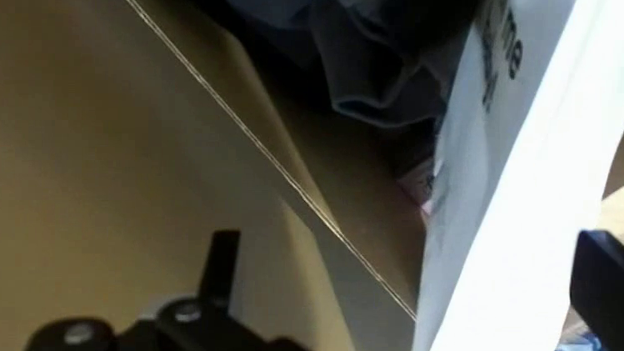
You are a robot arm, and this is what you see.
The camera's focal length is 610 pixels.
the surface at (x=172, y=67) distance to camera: 336 mm.
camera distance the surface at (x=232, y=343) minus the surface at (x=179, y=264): -173 mm.
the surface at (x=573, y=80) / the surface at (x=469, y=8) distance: 169 mm.
